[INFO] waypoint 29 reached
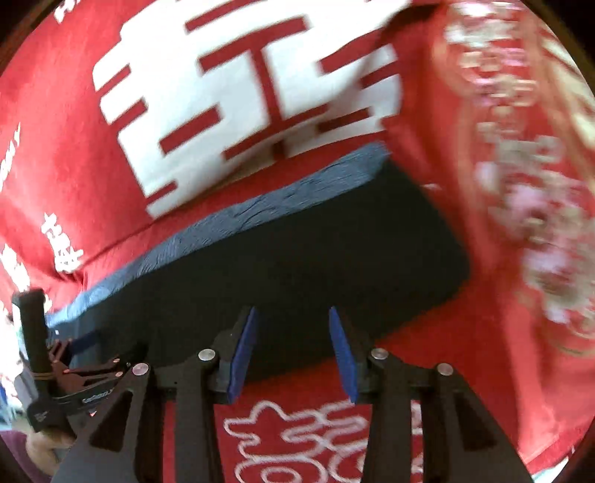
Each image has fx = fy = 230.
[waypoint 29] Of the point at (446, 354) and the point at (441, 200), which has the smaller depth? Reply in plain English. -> Looking at the point at (446, 354) and the point at (441, 200), what sits nearer the lens is the point at (446, 354).
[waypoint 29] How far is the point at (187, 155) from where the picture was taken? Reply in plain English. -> From the lens, the point at (187, 155) is about 218 mm away.
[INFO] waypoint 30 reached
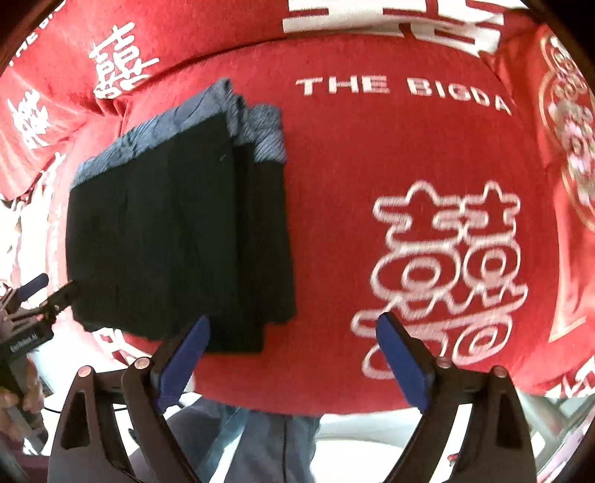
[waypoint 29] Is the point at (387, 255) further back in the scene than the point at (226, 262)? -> no
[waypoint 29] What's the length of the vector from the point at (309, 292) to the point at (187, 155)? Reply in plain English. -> As the crow flies, the point at (309, 292) to the point at (187, 155) is 193 mm.
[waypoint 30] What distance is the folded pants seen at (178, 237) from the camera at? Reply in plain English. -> The folded pants seen at (178, 237) appears at a camera distance of 133 mm.
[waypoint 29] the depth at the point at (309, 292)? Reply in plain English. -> Looking through the camera, the point at (309, 292) is about 173 mm away.
